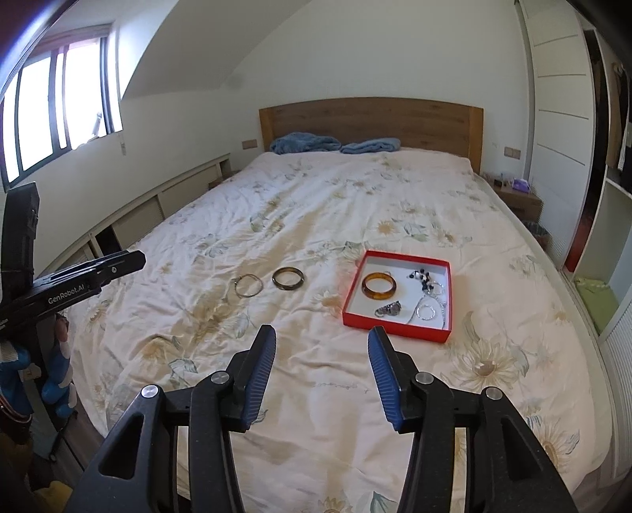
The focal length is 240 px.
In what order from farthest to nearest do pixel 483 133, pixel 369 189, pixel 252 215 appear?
pixel 483 133 > pixel 369 189 > pixel 252 215

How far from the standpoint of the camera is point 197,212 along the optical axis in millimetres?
1067

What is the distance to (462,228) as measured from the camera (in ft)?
2.34

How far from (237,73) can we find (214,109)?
1.398ft

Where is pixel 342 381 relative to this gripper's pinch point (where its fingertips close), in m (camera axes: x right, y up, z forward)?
(0.031, -0.143, 0.231)

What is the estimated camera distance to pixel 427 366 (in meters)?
0.36

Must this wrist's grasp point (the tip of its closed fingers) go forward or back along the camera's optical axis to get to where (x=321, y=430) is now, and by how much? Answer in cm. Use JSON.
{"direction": "forward", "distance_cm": 16.4}

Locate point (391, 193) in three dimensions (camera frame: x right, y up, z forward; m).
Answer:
(0.304, 0.335, 1.003)

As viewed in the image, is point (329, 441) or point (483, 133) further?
point (483, 133)

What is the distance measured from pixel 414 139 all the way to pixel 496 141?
740 mm

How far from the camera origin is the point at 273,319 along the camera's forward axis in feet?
1.62

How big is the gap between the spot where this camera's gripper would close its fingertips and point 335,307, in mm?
375

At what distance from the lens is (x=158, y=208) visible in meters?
1.53

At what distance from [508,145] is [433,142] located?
71.1 centimetres

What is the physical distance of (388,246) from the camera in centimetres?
65.3

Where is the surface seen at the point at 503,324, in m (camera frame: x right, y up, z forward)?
(0.370, -0.113, 0.386)

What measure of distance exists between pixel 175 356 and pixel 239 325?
15.5 cm

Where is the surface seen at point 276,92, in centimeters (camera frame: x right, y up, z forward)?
(-39.4, 154.0, 169.0)

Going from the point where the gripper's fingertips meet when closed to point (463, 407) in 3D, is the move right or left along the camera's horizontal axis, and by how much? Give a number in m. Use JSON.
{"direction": "right", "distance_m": 0.048}

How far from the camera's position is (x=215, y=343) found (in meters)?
0.43

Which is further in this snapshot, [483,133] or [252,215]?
[483,133]

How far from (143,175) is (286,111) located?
1.27m

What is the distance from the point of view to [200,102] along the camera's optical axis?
1.60 metres

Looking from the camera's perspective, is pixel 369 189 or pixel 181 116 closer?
pixel 369 189

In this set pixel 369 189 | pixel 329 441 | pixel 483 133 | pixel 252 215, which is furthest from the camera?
pixel 483 133

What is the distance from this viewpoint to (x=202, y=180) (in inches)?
75.36

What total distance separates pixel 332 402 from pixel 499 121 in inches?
86.22
